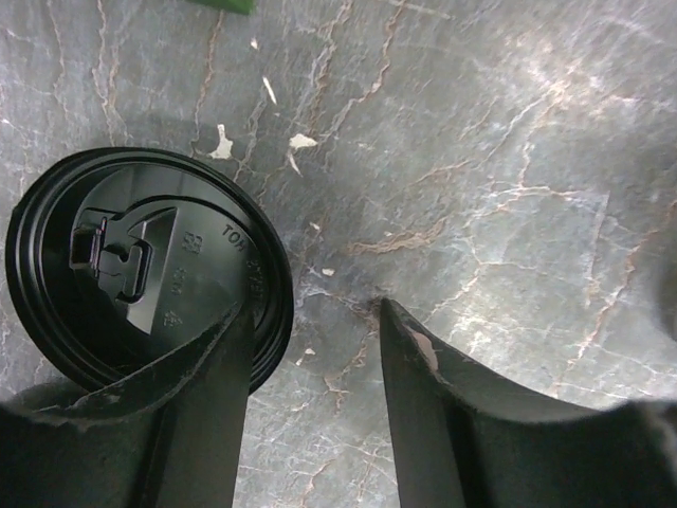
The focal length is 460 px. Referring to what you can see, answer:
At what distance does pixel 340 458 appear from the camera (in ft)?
0.577

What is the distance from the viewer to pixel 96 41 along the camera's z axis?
13.4 cm

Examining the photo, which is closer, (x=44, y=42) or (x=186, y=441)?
(x=186, y=441)

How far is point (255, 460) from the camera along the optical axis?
0.595 feet

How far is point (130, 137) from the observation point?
14.3 cm

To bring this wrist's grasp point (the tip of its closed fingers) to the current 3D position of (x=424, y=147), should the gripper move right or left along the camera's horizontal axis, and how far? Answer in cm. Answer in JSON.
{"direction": "right", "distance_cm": 3.3}

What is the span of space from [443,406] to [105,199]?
0.413 ft

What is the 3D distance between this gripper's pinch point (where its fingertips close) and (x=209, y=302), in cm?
3.7

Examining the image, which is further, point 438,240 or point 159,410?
point 438,240

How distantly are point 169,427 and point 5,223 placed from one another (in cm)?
14.0

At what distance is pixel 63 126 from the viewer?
0.144 meters

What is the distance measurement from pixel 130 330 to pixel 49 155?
65 mm

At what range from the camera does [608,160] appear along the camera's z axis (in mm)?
129

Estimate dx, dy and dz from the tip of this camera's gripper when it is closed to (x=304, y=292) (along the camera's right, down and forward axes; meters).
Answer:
(-0.004, -0.006, 0.005)

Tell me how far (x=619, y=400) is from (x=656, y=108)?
93mm

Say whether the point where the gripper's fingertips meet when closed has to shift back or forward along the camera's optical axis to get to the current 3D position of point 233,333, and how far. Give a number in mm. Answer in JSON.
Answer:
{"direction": "back", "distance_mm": 37}

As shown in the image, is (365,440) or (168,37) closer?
(168,37)

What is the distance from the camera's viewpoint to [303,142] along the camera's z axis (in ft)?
0.449

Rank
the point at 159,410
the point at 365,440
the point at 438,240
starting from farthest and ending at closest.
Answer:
the point at 365,440
the point at 438,240
the point at 159,410

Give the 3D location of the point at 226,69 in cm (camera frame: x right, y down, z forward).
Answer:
(-3.3, -5.4, 13.2)

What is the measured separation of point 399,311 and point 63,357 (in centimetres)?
11.8

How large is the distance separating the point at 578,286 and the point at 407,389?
7.6cm

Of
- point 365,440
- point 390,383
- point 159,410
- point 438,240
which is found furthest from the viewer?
point 365,440

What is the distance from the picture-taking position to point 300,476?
181 millimetres

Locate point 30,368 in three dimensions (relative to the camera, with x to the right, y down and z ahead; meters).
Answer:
(-0.126, 0.047, 0.180)

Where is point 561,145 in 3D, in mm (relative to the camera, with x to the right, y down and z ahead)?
(62, -30, 129)

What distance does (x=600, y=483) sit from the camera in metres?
0.037
